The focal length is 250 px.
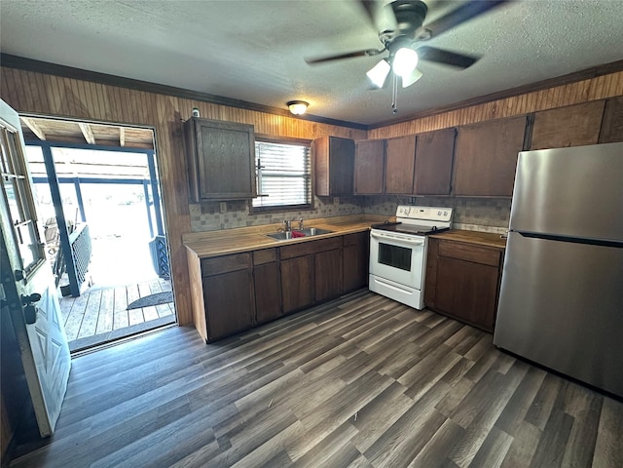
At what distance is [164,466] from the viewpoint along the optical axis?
4.53 feet

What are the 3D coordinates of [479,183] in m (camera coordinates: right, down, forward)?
(1.78, -0.53, 2.69)

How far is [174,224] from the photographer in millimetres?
2652

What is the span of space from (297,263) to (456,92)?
2505 millimetres

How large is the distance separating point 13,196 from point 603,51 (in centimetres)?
421

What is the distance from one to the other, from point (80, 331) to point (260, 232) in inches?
86.3

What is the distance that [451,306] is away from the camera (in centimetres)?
281

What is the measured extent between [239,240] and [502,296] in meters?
2.59

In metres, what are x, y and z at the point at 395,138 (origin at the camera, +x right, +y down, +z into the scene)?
(1.13, -1.28, 3.41)

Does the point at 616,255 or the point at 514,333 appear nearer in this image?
the point at 616,255

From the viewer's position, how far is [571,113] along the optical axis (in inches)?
81.7

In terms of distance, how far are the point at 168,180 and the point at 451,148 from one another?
10.1 feet

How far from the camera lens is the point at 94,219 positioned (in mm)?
6410

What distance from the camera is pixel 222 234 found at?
2.95 m

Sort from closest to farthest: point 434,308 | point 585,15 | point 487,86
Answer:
point 585,15
point 487,86
point 434,308

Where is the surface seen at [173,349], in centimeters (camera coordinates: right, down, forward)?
(-131, 109, 240)

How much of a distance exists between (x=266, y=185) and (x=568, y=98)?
3.19 meters

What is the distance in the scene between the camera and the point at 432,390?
1.87m

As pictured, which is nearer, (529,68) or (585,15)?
(585,15)

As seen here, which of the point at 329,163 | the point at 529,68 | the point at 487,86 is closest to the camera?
the point at 529,68

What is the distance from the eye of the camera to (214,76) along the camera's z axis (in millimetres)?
2238

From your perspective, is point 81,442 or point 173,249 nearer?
point 81,442

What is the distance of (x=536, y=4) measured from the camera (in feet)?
4.44
